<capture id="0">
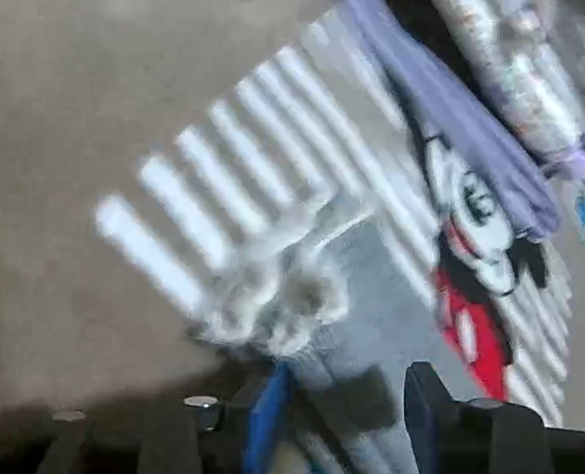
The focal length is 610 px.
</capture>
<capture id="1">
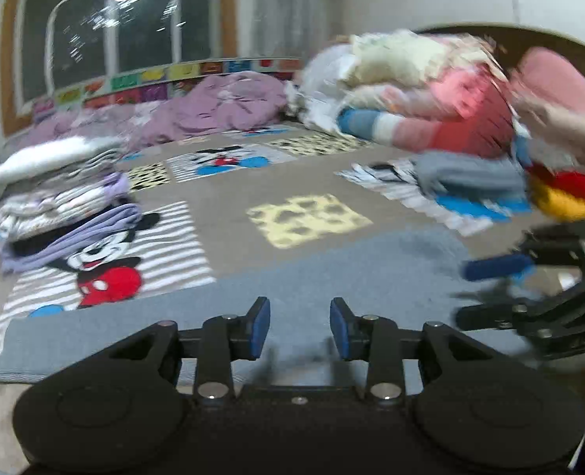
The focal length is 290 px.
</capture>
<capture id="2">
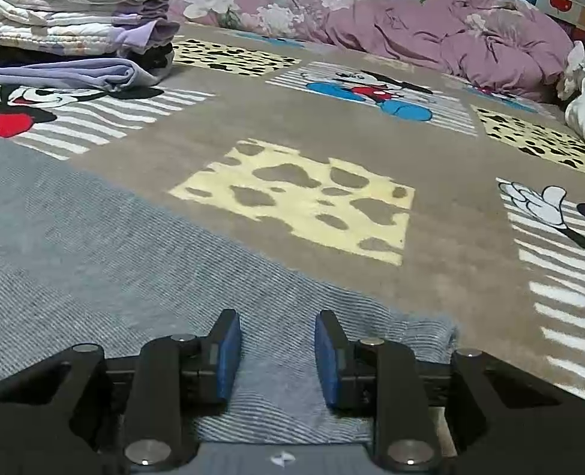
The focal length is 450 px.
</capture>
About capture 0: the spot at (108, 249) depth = 0.153 m
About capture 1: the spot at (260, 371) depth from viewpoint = 0.182 m
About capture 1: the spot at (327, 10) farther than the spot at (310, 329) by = 1.341 m
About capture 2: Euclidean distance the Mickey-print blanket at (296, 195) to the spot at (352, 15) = 1.147 m
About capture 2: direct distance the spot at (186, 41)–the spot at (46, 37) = 0.482 m
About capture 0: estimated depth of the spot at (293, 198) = 0.226 m
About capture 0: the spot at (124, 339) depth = 0.147 m
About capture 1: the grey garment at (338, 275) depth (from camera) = 0.280 m
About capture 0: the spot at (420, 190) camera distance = 0.317 m
